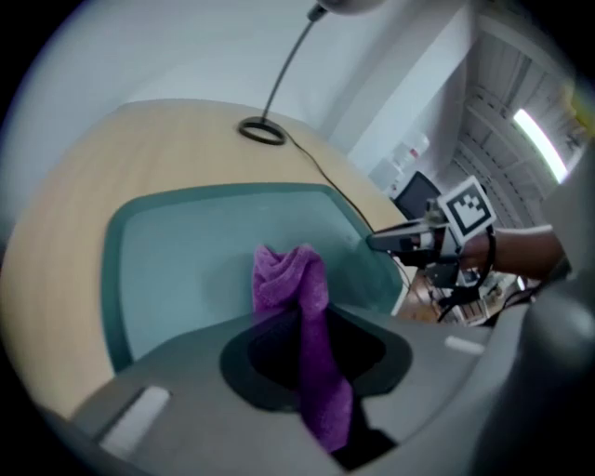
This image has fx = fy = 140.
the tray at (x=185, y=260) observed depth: 0.103 metres.
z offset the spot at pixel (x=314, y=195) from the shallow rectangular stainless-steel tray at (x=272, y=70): Shallow rectangular stainless-steel tray not found.
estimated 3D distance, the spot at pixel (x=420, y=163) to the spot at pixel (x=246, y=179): 3.395 metres.
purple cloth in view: Yes.
